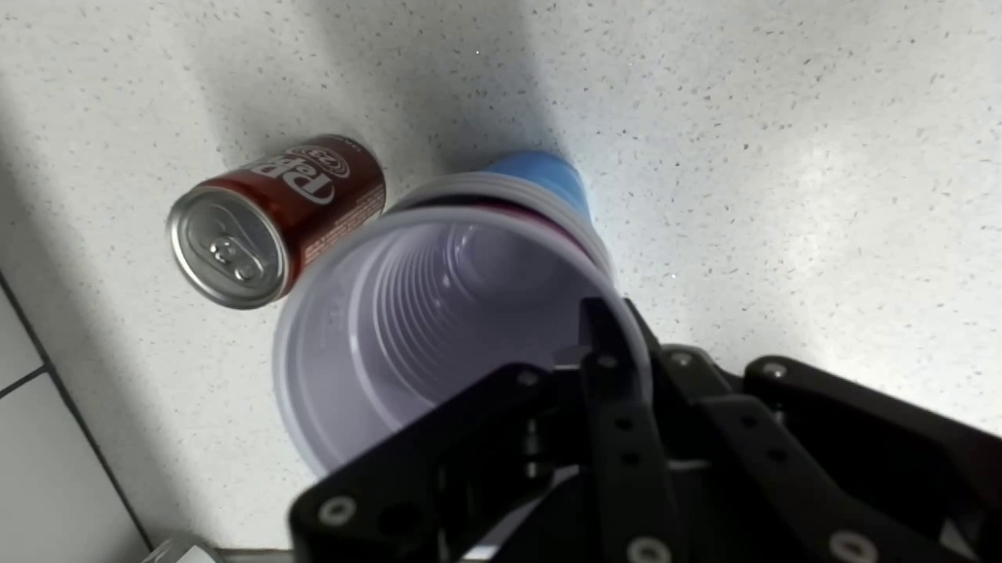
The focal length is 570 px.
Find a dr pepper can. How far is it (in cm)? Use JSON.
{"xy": [255, 221], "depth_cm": 23.0}
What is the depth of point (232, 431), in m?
0.436
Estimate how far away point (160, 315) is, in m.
0.404
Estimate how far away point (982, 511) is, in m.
0.087
